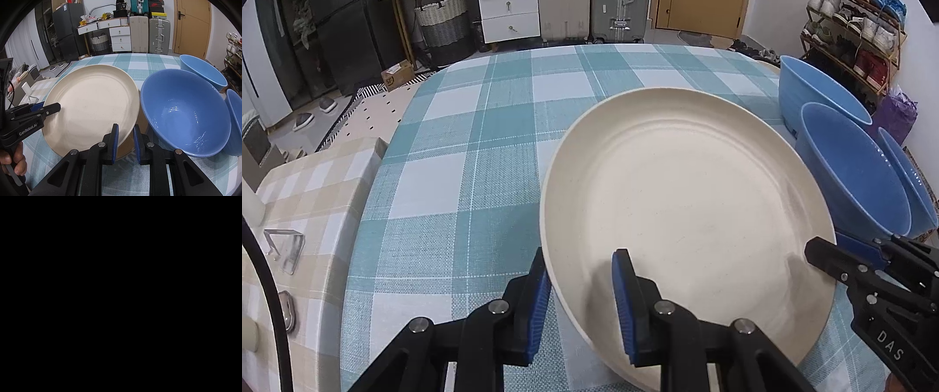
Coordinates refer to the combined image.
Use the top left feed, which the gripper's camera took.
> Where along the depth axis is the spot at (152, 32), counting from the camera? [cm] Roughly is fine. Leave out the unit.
129
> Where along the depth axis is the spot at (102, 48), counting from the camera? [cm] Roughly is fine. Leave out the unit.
180
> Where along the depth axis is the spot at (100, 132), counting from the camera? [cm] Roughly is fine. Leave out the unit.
15
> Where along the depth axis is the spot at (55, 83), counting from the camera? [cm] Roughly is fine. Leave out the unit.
34
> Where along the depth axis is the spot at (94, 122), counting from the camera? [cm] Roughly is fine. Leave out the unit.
17
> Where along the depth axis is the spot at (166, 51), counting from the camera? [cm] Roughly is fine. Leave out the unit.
153
